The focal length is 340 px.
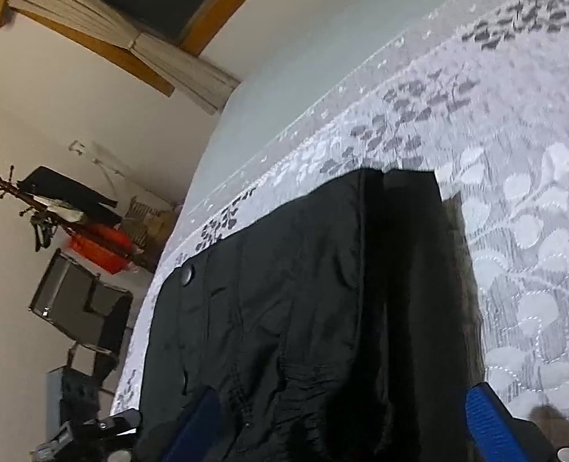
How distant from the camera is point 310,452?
112 millimetres

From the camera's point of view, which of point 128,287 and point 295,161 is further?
point 128,287

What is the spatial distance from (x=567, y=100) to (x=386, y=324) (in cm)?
20.6

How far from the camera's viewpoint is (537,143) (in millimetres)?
171

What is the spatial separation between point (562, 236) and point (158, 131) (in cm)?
272.0

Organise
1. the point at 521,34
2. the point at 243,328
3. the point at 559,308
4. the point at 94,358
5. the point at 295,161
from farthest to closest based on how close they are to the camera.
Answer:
the point at 94,358
the point at 295,161
the point at 521,34
the point at 243,328
the point at 559,308

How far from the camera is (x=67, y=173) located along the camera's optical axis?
2337 mm

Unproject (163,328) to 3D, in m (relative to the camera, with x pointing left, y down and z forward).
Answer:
(0.113, 0.083, 0.287)

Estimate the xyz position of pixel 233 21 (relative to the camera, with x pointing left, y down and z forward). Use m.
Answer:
(0.358, -1.284, 1.780)

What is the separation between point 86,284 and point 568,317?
2.090 metres

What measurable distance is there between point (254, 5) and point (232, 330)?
6.764 feet

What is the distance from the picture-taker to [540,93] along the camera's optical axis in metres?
0.189

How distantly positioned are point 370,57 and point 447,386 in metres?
0.576

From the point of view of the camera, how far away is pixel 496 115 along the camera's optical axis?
218 millimetres

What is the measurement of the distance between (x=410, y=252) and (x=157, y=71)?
2.217 metres

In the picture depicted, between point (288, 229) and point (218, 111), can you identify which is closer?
point (288, 229)

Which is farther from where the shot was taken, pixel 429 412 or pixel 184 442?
pixel 429 412

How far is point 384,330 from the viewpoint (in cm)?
13.6

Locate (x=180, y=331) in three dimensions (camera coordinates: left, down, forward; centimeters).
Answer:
(8.3, 7.5, 24.8)

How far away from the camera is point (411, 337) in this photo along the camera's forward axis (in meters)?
0.139

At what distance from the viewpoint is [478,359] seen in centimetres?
14.2

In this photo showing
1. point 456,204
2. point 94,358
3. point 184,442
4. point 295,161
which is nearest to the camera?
point 184,442

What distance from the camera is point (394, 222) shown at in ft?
0.577
